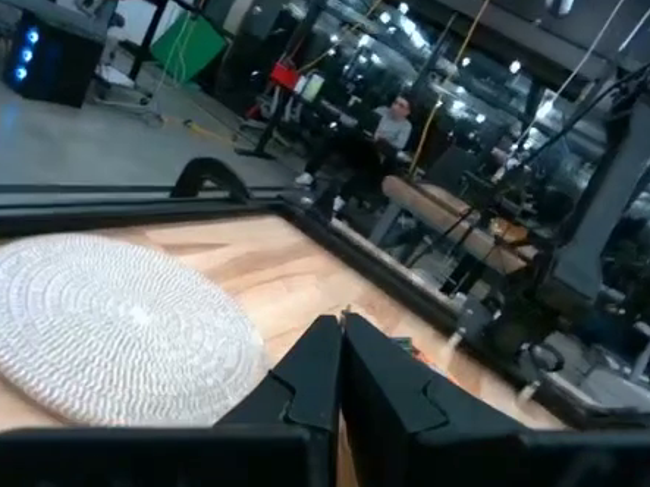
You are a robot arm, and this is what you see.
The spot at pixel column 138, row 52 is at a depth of 12.1 ft.
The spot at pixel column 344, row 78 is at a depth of 12.6 ft.
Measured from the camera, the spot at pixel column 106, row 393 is 0.8 ft away.
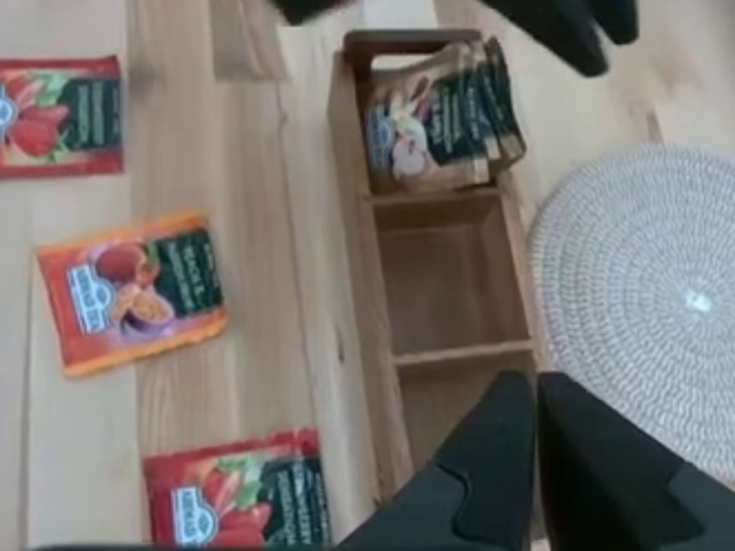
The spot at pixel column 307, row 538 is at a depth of 1.1 ft.
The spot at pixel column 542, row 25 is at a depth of 0.8 ft.
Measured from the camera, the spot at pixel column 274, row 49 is 1.4 ft away.
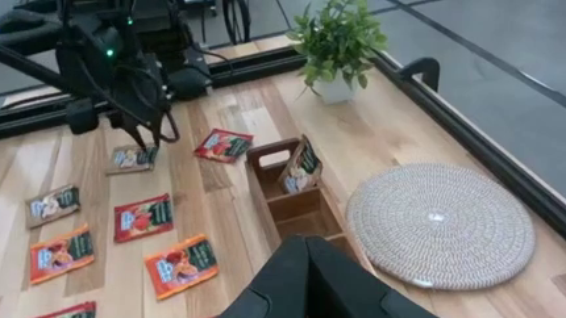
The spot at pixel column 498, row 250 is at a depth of 1.5 ft.
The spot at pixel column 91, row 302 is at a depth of 1.4 ft.
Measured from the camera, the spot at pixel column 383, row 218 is 1.6 ft away.
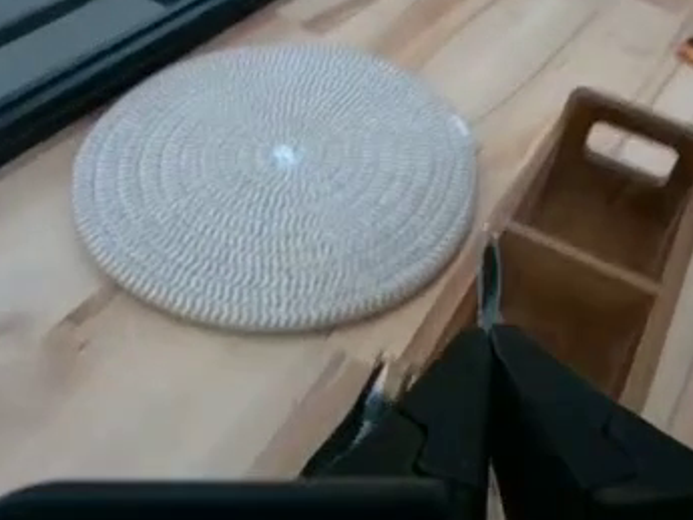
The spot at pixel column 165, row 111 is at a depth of 1.2 ft.
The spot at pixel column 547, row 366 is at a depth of 0.3 ft.
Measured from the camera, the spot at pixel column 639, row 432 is 0.2 ft away.
